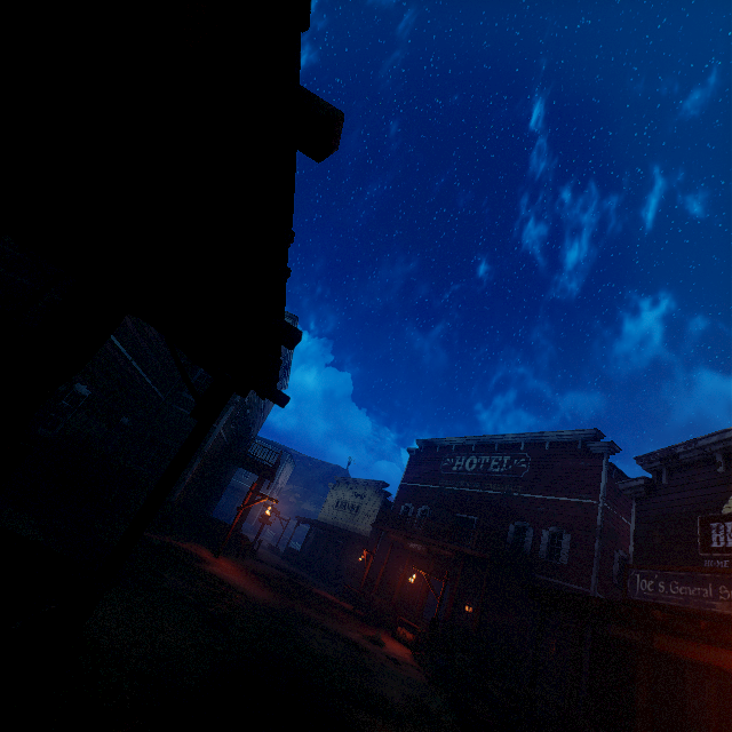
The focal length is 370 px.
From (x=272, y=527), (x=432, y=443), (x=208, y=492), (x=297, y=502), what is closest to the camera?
(x=208, y=492)

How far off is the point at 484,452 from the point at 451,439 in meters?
3.41

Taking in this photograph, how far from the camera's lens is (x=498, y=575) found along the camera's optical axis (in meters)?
19.7

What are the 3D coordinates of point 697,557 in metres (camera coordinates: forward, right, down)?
(9.80, 8.86, 5.13)

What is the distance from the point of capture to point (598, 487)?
18266 mm

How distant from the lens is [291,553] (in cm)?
3450

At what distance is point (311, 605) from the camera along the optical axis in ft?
49.7

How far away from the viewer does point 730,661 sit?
638 centimetres

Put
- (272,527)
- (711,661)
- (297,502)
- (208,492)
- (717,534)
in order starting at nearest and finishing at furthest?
1. (711,661)
2. (717,534)
3. (208,492)
4. (272,527)
5. (297,502)

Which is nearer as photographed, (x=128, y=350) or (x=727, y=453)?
(x=727, y=453)

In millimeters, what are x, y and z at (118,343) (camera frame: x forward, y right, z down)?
(12227, -8272, -745)

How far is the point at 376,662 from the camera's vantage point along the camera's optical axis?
10.7m

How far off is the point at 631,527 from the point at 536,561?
7619mm

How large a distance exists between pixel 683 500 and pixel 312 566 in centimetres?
2703

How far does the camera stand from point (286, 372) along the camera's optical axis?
29672 mm

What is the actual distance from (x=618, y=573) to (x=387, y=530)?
40.6ft

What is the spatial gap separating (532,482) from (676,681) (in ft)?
36.4

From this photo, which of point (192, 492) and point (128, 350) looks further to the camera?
point (192, 492)

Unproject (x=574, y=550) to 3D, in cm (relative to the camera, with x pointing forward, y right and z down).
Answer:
(1748, 997, 882)

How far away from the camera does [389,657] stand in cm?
1198

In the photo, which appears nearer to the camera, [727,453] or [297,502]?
[727,453]

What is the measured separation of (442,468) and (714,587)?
2118 cm

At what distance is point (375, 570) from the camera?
89.5 ft
